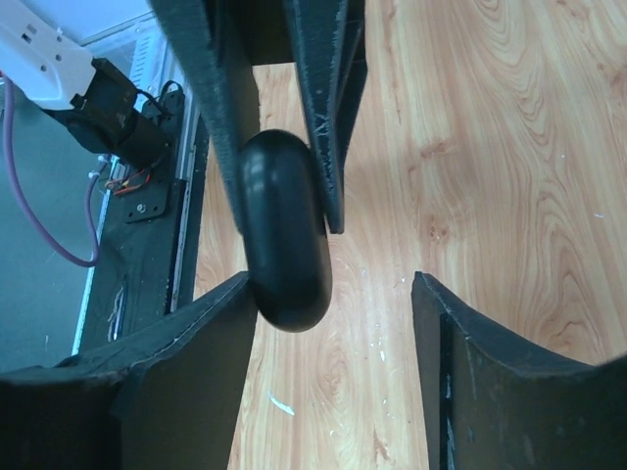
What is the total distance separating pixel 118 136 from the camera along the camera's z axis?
0.501m

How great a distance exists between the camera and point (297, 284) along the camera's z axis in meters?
0.128

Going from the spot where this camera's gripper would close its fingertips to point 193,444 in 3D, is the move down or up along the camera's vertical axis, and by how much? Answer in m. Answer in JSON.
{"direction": "down", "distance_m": 0.026}

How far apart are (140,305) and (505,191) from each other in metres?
0.417

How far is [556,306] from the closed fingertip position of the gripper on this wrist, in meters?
0.261

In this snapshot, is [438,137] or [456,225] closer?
[456,225]

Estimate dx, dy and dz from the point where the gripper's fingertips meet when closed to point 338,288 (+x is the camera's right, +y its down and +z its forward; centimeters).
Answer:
(1.9, 3.5, 26.0)

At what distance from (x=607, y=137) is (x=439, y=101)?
165 mm

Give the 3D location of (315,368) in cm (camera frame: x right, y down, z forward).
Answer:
(0.3, 12.3, 39.0)

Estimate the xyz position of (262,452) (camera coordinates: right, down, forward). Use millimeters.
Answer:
(-46, 196, 383)

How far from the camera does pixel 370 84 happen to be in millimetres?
486

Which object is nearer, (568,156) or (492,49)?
(568,156)

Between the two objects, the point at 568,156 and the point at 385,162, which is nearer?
the point at 568,156

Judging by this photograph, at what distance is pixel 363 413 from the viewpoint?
358 mm

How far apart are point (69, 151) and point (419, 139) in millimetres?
551

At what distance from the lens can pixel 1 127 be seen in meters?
0.796

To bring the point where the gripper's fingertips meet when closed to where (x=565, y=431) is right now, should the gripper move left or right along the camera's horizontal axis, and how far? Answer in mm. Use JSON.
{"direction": "right", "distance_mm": 22}

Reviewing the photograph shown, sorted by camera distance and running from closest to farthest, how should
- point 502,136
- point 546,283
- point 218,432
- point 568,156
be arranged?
1. point 218,432
2. point 546,283
3. point 568,156
4. point 502,136

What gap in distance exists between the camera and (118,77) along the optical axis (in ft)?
1.589

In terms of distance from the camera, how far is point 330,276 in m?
0.140

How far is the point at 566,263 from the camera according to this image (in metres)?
0.331

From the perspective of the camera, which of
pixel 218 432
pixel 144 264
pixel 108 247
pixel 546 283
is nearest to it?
pixel 218 432

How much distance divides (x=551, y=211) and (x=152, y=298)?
0.432 metres

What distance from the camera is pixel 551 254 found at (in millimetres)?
339

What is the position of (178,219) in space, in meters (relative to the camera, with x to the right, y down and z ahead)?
(-0.165, -0.019, 0.535)

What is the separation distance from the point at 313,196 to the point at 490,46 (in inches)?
16.04

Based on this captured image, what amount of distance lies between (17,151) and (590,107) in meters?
0.844
